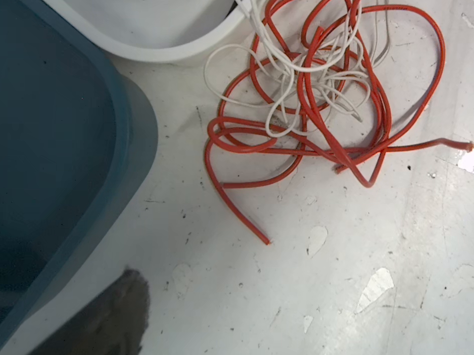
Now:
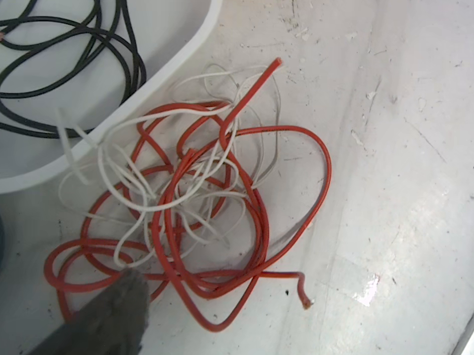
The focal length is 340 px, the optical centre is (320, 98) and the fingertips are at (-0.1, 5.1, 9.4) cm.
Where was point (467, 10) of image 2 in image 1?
out of view
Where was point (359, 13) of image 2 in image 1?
out of view
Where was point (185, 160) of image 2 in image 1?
[316, 38]
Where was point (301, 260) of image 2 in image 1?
[421, 138]
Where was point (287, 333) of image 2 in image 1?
[411, 203]
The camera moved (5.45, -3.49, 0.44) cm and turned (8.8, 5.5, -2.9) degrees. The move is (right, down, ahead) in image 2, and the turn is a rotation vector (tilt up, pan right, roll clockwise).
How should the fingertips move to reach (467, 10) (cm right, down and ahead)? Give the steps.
In image 1: out of view, so can't triangulate
Estimated depth ≈ 29.0 cm
Right of the camera ≈ 12.6 cm
Down from the camera ≈ -7.1 cm
Offset = (right, down, depth) − fingertips = (12.6, -7.1, 29.0) − (-0.1, 5.1, 9.4) = (12.7, -12.2, 19.6) cm
Between the fingers? no
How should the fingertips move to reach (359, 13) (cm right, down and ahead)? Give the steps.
In image 1: out of view, so can't triangulate
Estimated depth ≈ 27.2 cm
Right of the camera ≈ 3.1 cm
Down from the camera ≈ -6.4 cm
Offset = (right, down, depth) − fingertips = (3.1, -6.4, 27.2) − (-0.1, 5.1, 9.4) = (3.2, -11.5, 17.8) cm
Between the fingers? no
